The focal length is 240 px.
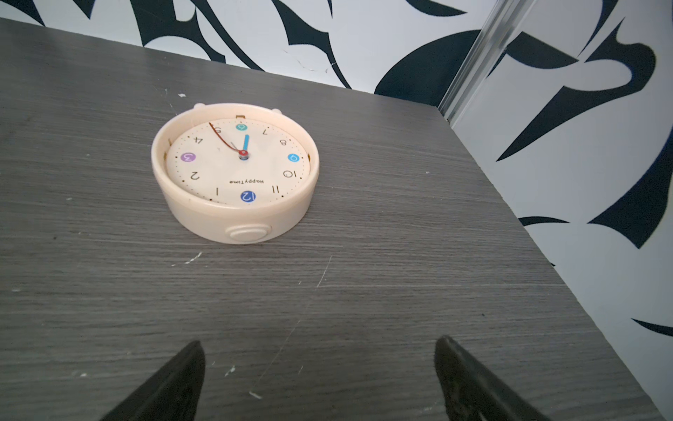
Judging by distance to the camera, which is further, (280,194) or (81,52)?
(81,52)

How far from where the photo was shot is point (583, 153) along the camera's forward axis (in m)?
0.264

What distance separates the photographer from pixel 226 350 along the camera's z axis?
0.429 feet

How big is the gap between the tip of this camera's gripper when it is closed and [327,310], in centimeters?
6.3

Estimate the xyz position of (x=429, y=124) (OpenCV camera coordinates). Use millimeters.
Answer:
(164, -128, 375)

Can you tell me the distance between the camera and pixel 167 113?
25.0cm

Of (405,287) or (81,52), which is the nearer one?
(405,287)

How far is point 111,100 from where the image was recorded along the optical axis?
0.808ft

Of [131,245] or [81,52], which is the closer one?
[131,245]

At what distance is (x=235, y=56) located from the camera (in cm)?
37.3

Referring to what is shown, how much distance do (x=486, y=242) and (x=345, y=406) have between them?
19.6 centimetres

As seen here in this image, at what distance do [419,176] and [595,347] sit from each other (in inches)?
7.72

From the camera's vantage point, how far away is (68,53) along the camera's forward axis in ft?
0.946

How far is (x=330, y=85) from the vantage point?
388 millimetres

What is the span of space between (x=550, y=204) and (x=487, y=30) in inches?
10.78

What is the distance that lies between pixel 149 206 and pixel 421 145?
1.037 ft

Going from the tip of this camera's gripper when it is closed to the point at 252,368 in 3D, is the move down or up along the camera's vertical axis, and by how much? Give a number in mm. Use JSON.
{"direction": "down", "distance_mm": 30}

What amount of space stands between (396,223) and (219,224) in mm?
151

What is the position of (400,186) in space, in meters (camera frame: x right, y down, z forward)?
(0.080, -0.024, 0.258)

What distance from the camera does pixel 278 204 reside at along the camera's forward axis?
0.520ft

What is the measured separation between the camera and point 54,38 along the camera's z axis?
0.997 feet

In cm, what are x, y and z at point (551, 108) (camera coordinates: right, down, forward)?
(28.4, -12.0, 29.6)

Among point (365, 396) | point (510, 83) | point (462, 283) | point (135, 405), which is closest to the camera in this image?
point (135, 405)

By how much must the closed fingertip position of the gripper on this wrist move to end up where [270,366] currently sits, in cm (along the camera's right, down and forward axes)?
(-3.0, 3.0, 3.6)

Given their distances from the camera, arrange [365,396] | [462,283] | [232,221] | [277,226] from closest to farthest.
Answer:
[365,396], [232,221], [277,226], [462,283]

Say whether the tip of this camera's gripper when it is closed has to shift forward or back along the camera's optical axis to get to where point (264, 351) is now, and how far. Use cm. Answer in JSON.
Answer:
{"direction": "forward", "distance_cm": 4.0}

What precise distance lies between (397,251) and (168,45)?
428 mm
